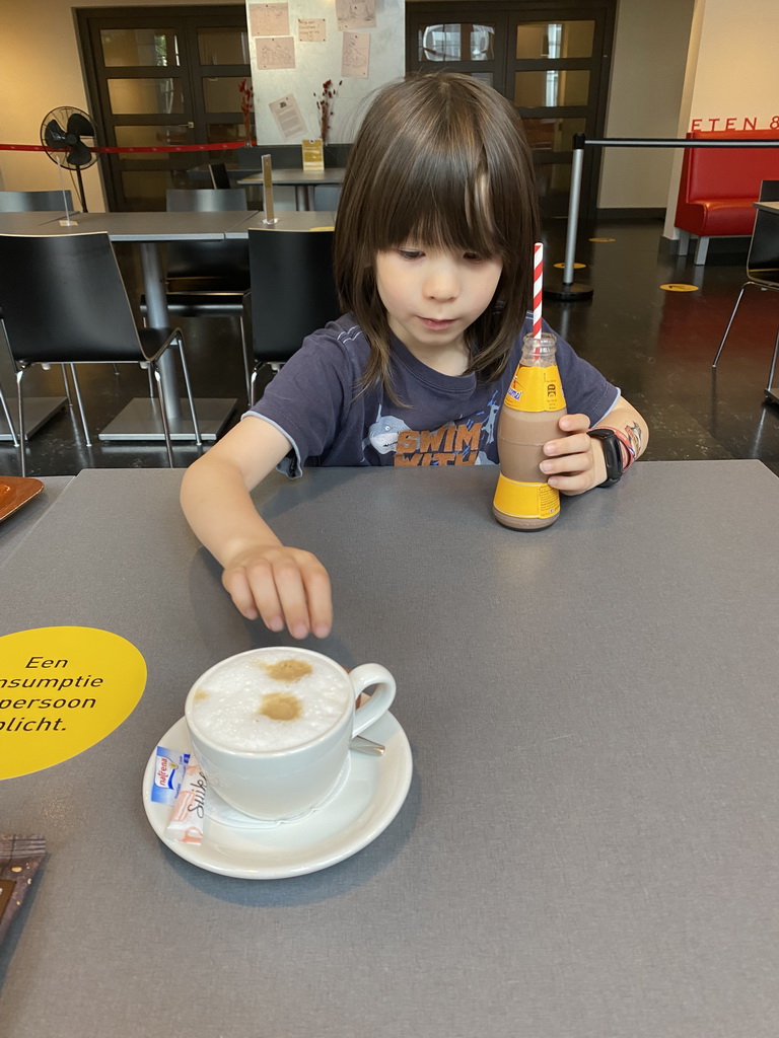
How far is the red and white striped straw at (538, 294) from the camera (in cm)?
77.0
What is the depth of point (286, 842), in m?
0.440
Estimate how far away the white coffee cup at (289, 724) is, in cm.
43.5
